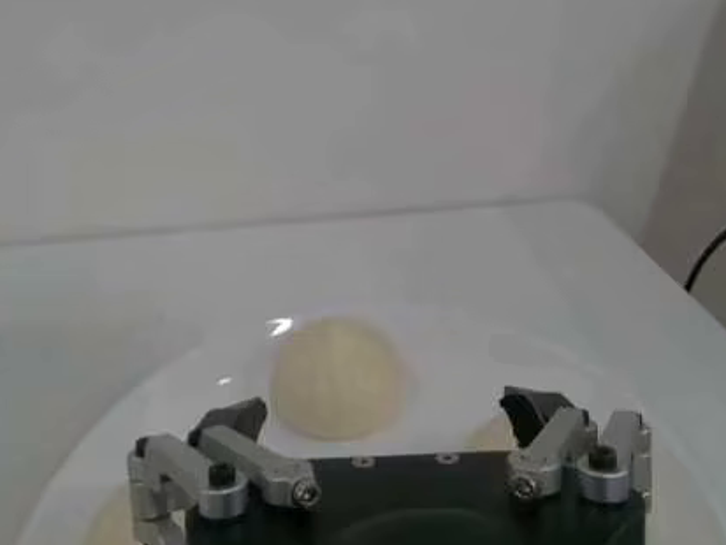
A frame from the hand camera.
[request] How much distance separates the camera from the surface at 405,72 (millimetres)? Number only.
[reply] 574
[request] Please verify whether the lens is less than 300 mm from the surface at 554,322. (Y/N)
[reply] N.
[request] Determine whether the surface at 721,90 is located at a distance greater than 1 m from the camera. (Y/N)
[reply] N.
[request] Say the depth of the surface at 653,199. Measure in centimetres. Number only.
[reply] 69.3
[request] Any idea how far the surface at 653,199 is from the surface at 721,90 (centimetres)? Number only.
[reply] 13.5
